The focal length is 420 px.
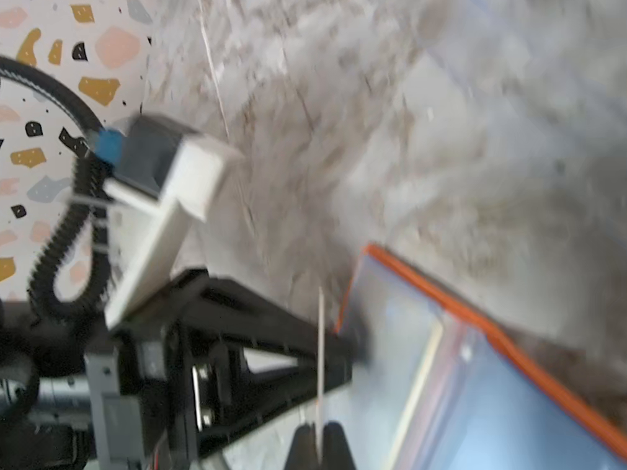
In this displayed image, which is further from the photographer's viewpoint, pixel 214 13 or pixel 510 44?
pixel 214 13

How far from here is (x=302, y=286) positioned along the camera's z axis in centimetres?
27.0

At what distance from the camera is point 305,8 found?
0.920 feet

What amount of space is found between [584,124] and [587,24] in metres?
0.034

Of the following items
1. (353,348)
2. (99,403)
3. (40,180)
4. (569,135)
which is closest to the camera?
(569,135)

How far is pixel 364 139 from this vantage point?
230 mm

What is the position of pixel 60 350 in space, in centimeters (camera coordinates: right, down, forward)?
(-11.5, 4.9, 19.7)

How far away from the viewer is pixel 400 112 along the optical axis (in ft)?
0.685

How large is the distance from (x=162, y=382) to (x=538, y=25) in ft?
0.673

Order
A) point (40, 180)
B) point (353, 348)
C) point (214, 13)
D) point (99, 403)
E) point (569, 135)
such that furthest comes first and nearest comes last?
point (40, 180), point (214, 13), point (353, 348), point (99, 403), point (569, 135)

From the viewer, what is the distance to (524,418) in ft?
0.483

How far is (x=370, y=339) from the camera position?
211mm

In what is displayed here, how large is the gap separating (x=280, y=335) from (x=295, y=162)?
0.122 m

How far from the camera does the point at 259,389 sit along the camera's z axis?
21.6cm

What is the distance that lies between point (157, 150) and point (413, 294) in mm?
129

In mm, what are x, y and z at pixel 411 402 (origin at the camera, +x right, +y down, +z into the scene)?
(44, 69, 189)

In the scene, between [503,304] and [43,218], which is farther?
[43,218]

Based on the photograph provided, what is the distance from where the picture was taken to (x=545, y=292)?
0.152 m

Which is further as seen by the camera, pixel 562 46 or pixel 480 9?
pixel 480 9

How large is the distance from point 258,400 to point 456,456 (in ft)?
0.303

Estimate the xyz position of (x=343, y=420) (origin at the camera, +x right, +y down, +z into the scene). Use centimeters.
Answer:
(1.6, 9.1, 22.6)

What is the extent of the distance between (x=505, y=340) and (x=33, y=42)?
2.203ft

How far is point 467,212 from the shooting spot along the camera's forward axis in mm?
177
